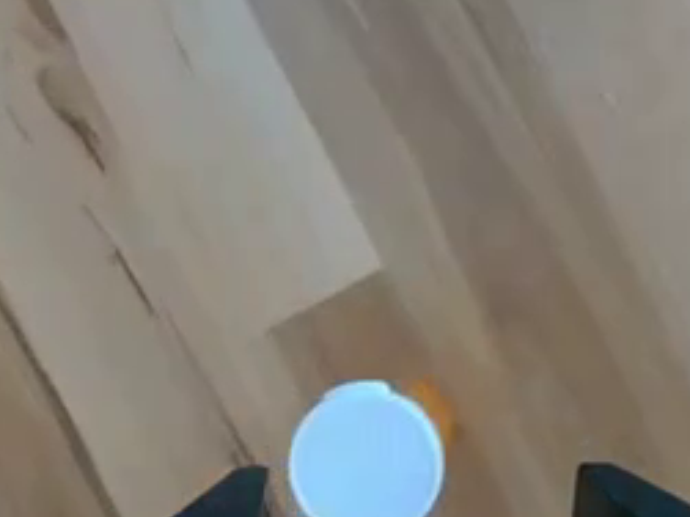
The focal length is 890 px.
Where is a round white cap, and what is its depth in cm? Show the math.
Location: (369, 452)
Edge pixels: (290, 463), (441, 463)
Span in the image = 441 - 290 = 151 px
Actual span ≈ 2.5 cm
Depth = focal length · actual span / span in the image = 890 · 2.5 / 151 = 14.7 cm
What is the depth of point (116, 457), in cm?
22.3
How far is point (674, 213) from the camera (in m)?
0.200
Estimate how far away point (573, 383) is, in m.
0.204
